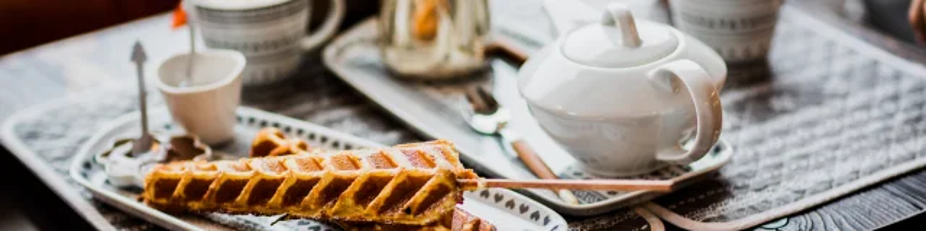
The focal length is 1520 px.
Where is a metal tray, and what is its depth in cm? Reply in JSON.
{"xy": [473, 146], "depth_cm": 101.3}
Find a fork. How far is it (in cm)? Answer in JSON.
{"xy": [498, 126], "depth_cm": 102.8}
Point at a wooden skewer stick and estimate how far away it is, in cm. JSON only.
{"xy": [569, 184], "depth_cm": 82.5}
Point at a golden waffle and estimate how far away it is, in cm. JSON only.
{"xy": [320, 184], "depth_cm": 87.2}
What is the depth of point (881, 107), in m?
1.039
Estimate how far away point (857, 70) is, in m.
1.099
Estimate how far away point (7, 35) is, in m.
1.394
